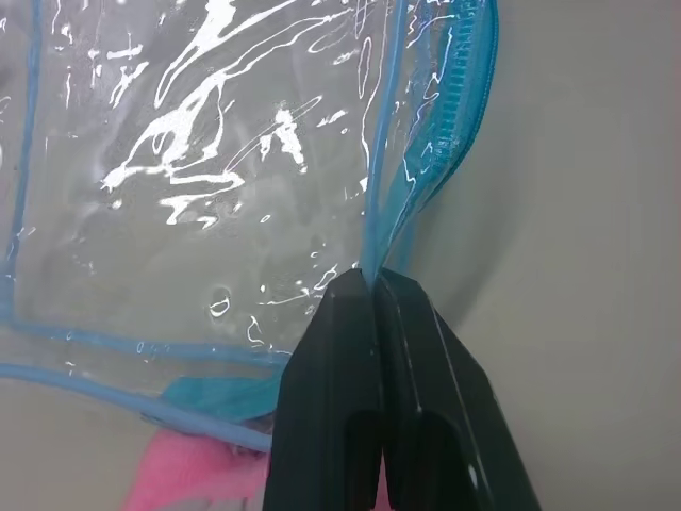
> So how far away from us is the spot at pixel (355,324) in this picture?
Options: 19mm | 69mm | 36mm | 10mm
69mm
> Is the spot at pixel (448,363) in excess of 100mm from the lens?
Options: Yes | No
No
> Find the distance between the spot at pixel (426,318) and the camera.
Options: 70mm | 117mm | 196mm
70mm
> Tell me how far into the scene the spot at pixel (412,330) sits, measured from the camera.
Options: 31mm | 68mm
68mm
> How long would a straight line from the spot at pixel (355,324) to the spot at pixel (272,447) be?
22mm
